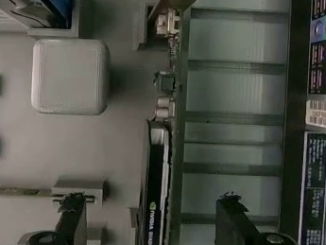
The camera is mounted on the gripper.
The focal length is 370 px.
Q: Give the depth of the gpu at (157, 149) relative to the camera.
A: 20.9 centimetres.
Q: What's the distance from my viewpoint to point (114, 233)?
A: 28.8 centimetres.
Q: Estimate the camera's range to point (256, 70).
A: 29.2 centimetres.
